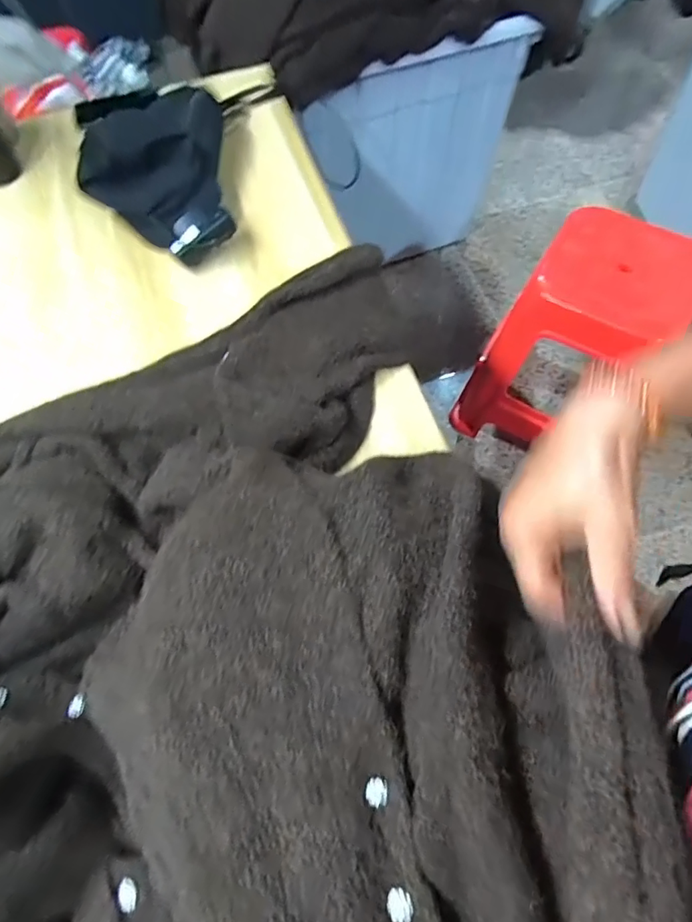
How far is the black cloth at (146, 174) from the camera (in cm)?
76.6
